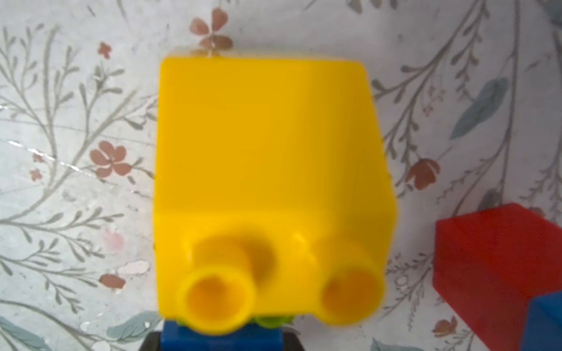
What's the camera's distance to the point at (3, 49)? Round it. The camera is 3in from the point at (3, 49).
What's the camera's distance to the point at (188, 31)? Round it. The camera is 4in from the point at (188, 31).
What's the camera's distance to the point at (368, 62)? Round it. The camera is 4in from the point at (368, 62).
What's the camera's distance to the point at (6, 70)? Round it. The camera is 3in from the point at (6, 70).
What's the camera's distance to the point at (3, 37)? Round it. The camera is 3in from the point at (3, 37).
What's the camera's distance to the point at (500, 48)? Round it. The camera is 5in from the point at (500, 48).
